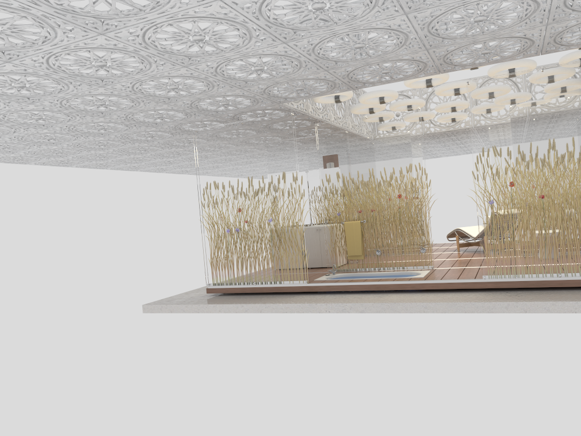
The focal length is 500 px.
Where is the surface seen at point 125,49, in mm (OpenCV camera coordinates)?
(-1593, -1626, 4847)

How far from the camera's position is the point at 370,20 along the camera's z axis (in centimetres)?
465

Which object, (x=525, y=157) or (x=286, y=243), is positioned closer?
(x=525, y=157)

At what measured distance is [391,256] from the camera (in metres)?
8.33

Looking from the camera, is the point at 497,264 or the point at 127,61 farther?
the point at 497,264

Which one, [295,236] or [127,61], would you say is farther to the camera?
[295,236]

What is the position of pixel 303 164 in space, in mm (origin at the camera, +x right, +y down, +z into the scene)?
(260, -1080, 10245)

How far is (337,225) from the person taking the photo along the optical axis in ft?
28.5

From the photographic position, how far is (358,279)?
7.61 metres

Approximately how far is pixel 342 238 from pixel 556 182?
351 centimetres

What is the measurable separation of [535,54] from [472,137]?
1242 mm

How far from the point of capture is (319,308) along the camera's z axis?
682 centimetres

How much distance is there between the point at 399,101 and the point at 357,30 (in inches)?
205

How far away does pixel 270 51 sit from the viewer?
5.30 m

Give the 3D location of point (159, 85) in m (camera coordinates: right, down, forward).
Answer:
(-1.62, -1.63, 6.20)

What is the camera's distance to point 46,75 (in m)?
5.44

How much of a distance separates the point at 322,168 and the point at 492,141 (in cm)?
306

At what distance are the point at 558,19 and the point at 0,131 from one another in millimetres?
7962

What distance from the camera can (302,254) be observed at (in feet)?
25.0

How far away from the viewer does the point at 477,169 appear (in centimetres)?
657

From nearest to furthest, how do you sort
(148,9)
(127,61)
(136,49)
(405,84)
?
(148,9) < (136,49) < (127,61) < (405,84)

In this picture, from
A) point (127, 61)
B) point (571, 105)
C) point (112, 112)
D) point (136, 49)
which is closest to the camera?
point (136, 49)

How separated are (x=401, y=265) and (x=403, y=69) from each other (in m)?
3.27
